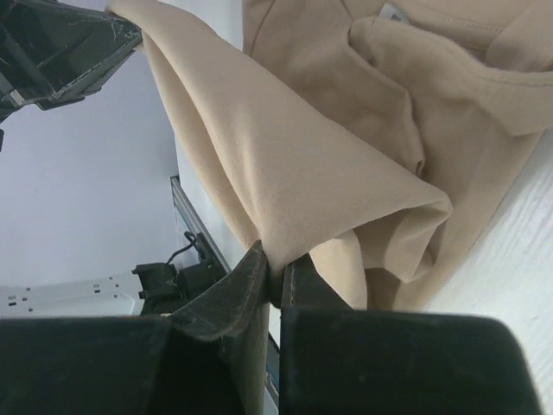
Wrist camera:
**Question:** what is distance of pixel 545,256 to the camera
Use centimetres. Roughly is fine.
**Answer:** 16 centimetres

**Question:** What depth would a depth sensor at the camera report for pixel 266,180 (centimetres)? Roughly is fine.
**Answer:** 14 centimetres

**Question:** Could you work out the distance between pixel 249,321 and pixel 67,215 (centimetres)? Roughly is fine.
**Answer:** 88 centimetres

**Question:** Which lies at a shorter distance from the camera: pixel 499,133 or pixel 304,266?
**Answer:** Pixel 304,266

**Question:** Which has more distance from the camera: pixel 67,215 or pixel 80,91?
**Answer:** Pixel 67,215

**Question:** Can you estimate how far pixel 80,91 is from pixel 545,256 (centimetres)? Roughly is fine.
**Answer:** 31 centimetres

